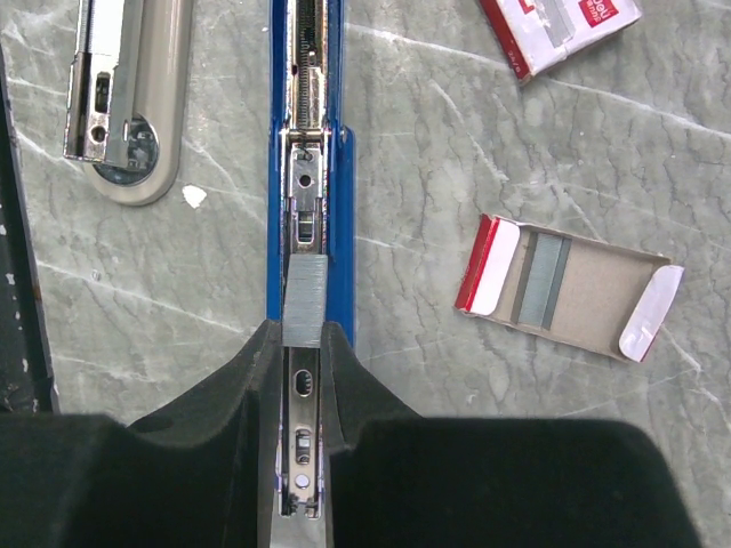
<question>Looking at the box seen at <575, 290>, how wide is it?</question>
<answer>About 4.0 cm</answer>
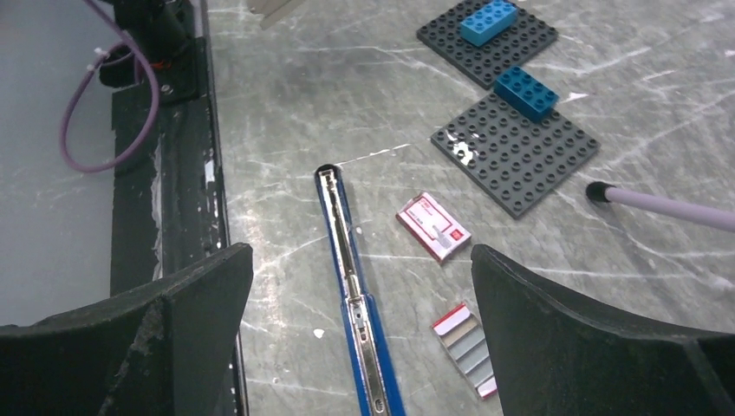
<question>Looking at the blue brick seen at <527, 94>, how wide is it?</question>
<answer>About 3.7 cm</answer>
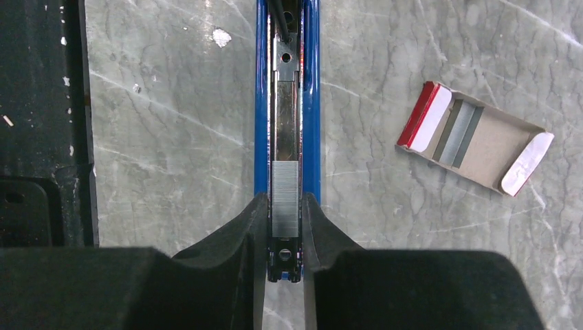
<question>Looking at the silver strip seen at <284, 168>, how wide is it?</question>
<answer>About 1.2 cm</answer>
